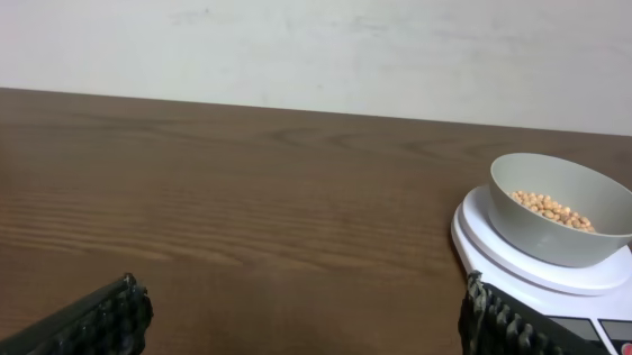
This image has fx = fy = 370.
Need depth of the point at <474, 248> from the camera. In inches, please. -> Approx. 12.7 inches
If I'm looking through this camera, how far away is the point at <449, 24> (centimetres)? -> Approx. 53.4 centimetres
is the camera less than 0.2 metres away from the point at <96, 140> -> No
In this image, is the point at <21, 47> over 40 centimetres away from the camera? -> Yes
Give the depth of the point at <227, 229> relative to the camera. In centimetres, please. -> Approx. 35.1 centimetres
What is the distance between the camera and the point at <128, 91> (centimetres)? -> Approx. 59.6 centimetres
